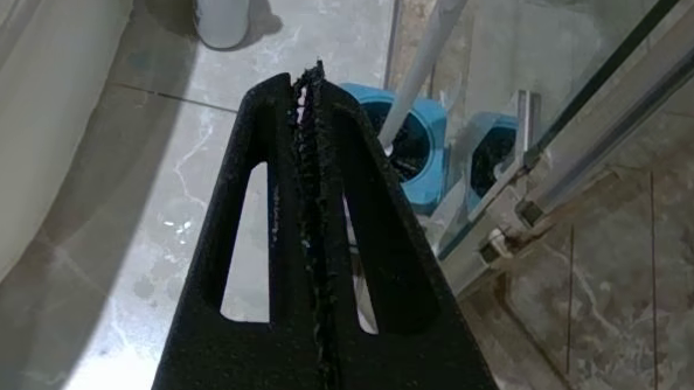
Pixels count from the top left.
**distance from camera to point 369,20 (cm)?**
Point 369,20 sits about 85.3 cm away.

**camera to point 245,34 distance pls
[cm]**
Close to 80.2 cm.

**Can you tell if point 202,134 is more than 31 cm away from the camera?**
Yes

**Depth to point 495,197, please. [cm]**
The camera is 46.8 cm from point 495,197.

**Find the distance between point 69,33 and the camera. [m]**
That's 0.637 m.

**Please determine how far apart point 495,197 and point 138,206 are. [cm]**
~38.9 cm

